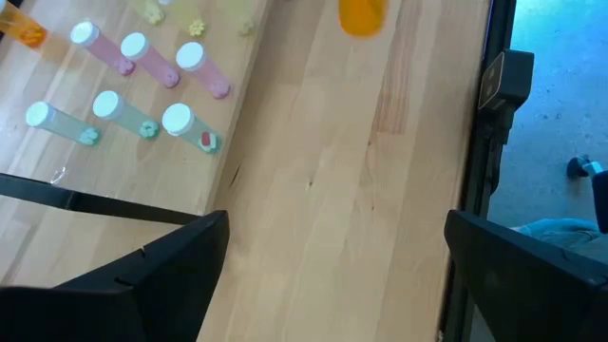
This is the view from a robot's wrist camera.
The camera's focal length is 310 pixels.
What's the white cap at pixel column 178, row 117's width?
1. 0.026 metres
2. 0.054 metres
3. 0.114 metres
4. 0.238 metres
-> 1
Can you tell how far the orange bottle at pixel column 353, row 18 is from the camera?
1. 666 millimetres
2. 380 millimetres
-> 2
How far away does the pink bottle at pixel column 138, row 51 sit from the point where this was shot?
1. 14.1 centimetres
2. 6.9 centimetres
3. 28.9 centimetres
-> 3
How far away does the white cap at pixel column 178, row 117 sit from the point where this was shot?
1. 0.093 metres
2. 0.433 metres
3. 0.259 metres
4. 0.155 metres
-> 3
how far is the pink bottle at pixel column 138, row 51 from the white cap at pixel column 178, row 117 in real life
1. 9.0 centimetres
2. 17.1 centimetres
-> 1
